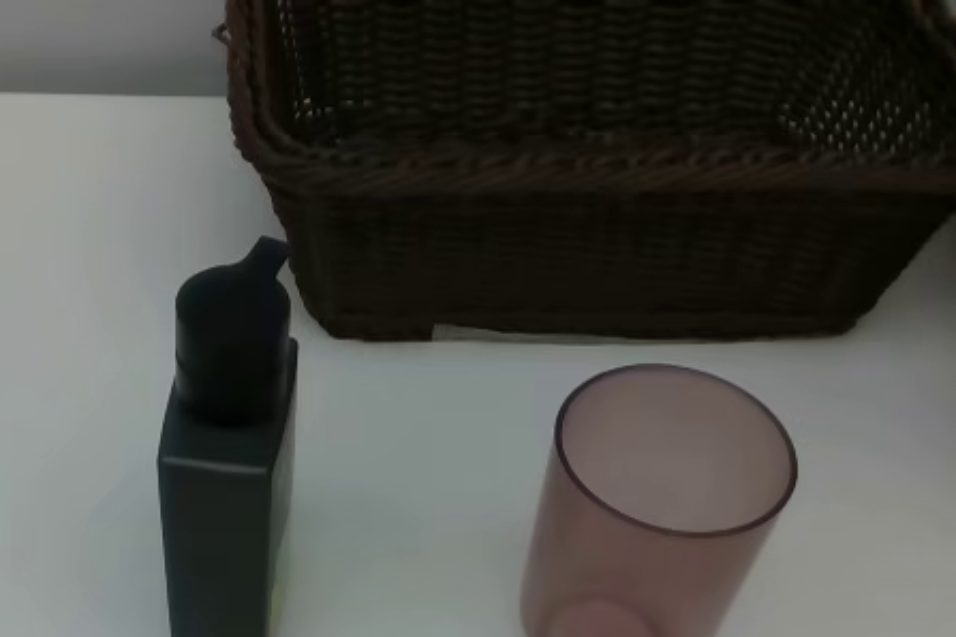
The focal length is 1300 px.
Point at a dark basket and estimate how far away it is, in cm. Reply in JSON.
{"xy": [640, 169], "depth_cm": 46.2}
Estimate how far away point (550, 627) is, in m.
0.424
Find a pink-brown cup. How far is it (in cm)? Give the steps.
Location: (672, 471)
Edges: (546, 476), (741, 583)
Size in pixels = √((741 - 546)² + (583 - 476)²) = 222 px
Physical size ≈ 6.4 cm
Distance = focal length × physical size / size in pixels = 1300 × 6.4 / 222 = 37.5 cm
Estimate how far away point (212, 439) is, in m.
0.368
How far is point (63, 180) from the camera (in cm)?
61.7
